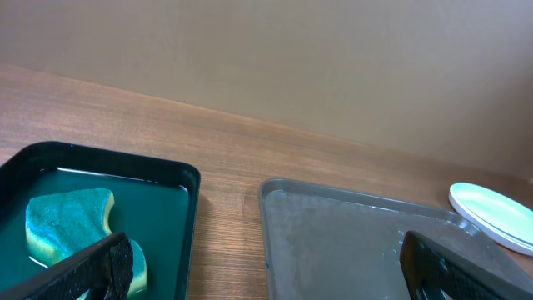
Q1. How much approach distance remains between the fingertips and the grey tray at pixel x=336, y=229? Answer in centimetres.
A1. Around 21.9 cm forward.

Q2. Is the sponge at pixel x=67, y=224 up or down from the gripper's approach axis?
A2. For pointing at the sponge at pixel x=67, y=224, the required vertical shift in the gripper's own frame is down.

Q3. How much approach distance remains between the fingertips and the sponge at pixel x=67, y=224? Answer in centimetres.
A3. Around 10.6 cm forward.

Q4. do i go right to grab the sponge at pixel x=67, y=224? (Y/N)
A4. N

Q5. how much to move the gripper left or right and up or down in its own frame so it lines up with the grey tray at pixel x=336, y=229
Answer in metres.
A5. It's 0.096 m right and 0.192 m down in the gripper's frame.

